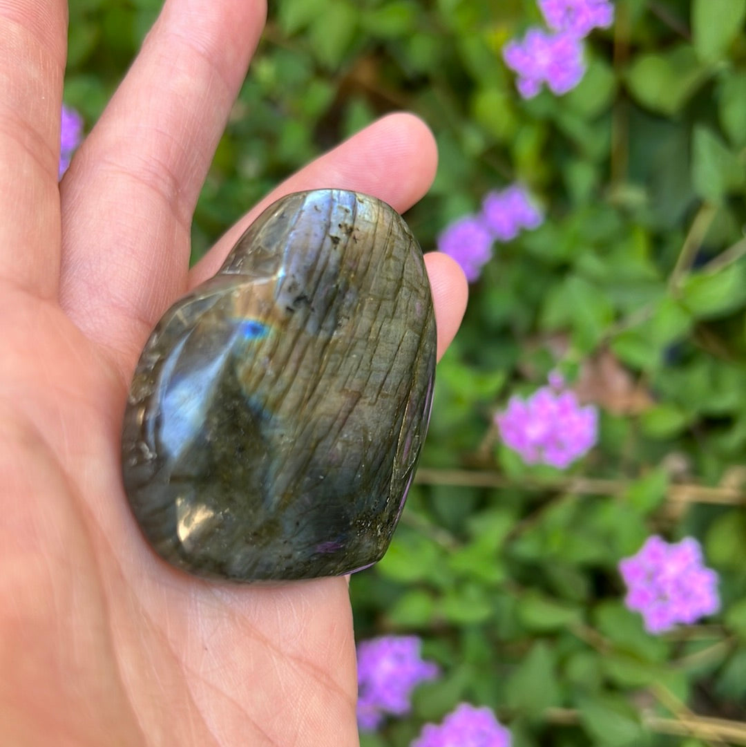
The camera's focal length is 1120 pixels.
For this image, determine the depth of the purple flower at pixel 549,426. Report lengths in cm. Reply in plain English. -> About 26.5 cm.
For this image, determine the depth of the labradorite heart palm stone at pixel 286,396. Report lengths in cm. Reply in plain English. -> About 21.2 cm.
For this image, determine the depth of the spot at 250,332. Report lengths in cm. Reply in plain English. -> About 21.0 cm.
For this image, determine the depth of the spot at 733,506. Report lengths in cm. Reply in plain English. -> About 29.5 cm.
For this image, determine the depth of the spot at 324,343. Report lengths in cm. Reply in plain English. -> About 21.6 cm.
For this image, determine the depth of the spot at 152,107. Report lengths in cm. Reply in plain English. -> About 24.2 cm.
